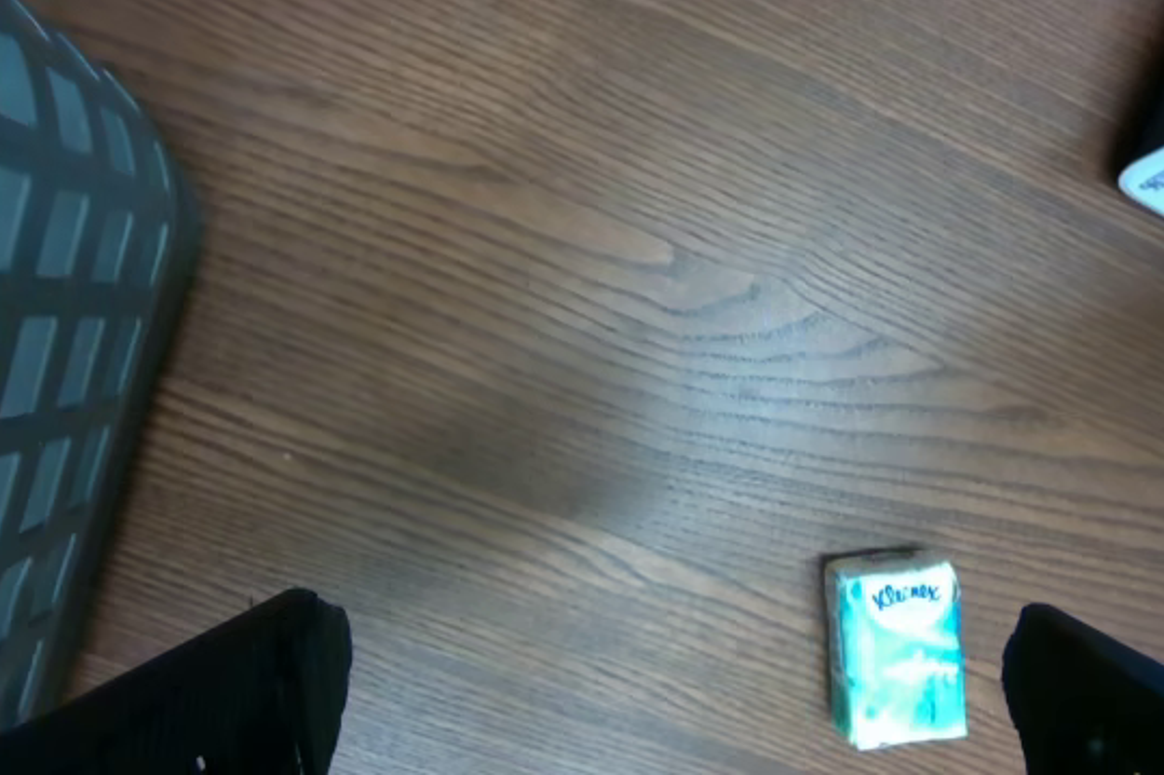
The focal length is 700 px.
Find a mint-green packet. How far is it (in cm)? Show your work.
Pixel: (890, 590)
Opposite edges: (831, 653), (958, 646)
Apparent size = sqrt((958 - 831)^2 + (653 - 646)^2) = 127 px
True size ≈ 5.1 cm
Depth = focal length * true size / apparent size = 700 * 5.1 / 127 = 28.1 cm
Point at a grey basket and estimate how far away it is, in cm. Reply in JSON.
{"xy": [85, 195], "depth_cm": 18.1}
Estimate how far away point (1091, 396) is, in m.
0.323
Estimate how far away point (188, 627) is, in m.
0.275
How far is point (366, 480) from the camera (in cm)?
28.1
